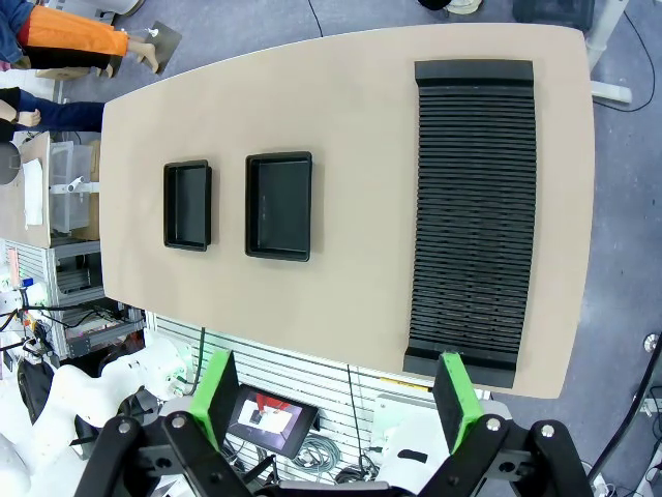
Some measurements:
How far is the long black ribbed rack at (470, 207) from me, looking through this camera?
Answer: 51.4 centimeters
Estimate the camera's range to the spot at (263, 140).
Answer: 67.6 centimeters
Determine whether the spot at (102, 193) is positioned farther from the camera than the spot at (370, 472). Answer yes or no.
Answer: Yes
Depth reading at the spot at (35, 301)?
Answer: 151.7 centimeters
